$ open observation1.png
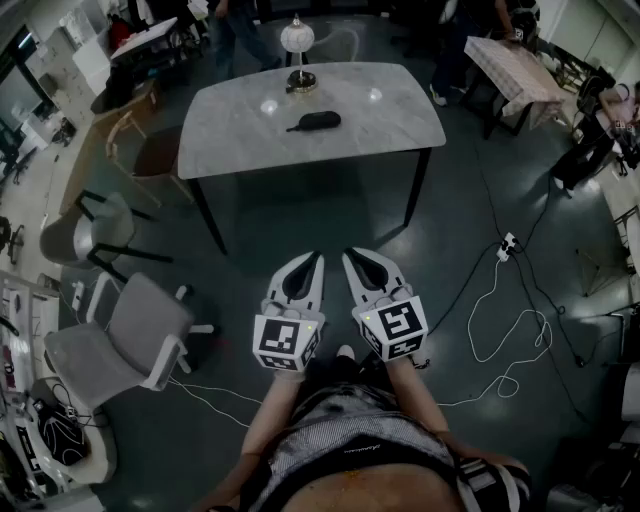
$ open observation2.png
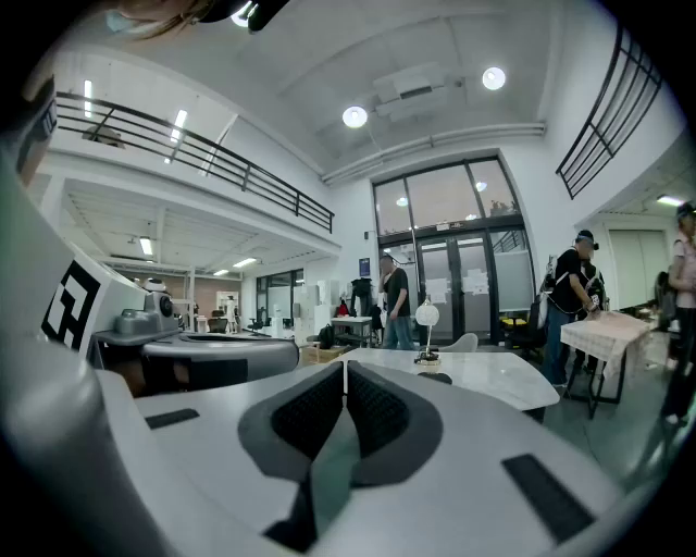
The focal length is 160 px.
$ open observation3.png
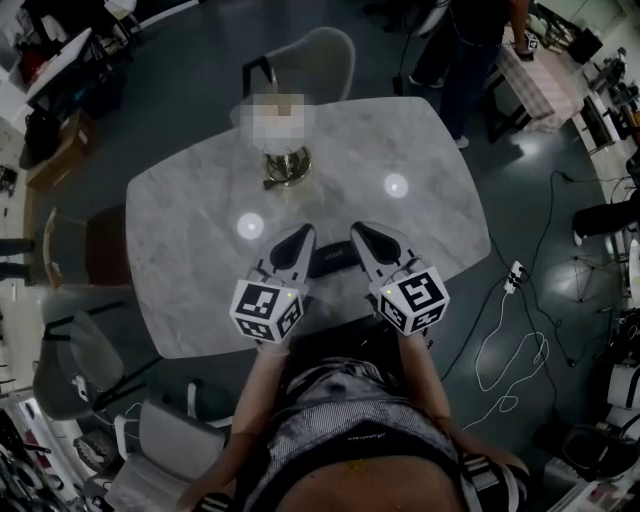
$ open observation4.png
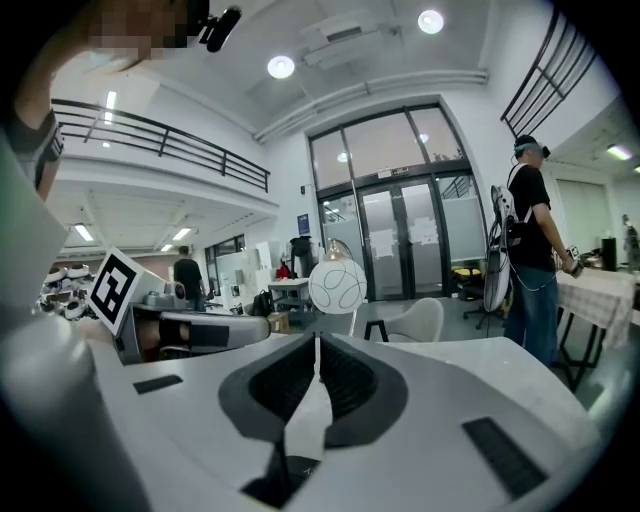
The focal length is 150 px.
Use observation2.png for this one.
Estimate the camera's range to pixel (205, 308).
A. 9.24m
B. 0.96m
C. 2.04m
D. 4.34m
D. 4.34m
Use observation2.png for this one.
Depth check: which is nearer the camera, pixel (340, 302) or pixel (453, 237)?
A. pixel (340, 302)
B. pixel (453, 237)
B. pixel (453, 237)
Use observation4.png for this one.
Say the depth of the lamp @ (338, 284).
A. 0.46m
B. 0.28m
B. 0.28m
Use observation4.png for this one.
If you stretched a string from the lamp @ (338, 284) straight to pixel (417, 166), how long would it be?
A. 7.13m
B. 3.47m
B. 3.47m
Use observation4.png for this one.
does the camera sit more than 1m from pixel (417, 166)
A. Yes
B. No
A. Yes
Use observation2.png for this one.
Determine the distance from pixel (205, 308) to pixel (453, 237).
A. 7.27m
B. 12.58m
A. 7.27m
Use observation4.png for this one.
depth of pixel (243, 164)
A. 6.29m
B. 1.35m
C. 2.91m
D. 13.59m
C. 2.91m
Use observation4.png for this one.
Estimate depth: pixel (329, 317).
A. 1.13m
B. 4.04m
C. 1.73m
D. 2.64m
D. 2.64m
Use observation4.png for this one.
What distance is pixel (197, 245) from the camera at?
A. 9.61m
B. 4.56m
B. 4.56m
